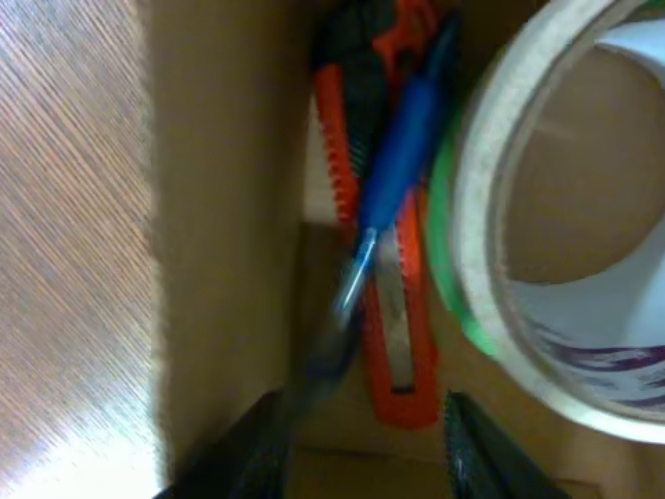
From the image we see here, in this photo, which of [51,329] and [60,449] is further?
[60,449]

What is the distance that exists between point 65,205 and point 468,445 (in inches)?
6.07

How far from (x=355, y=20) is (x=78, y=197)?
11.1 centimetres

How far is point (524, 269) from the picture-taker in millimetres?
153

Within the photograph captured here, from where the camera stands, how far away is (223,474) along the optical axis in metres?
0.063

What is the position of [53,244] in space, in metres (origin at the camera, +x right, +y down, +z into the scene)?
(-0.100, -0.002, 0.169)

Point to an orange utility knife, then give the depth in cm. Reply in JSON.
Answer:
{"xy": [401, 333], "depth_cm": 15.7}

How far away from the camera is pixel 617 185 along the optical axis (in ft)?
0.460

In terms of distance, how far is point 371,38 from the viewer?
12.6 centimetres

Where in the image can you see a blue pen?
(395,165)

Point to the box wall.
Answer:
(220,208)

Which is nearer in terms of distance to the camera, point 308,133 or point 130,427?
point 308,133

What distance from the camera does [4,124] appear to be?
156 millimetres

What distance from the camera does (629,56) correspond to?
12.5 centimetres

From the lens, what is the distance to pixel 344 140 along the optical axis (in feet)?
0.450

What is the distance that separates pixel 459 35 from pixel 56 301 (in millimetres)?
170

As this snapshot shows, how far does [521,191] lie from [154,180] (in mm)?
123

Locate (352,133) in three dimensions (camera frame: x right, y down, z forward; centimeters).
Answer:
(0.6, -3.5, 13.6)

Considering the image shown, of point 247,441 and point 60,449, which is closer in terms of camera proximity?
point 247,441

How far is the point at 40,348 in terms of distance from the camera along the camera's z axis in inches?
7.33
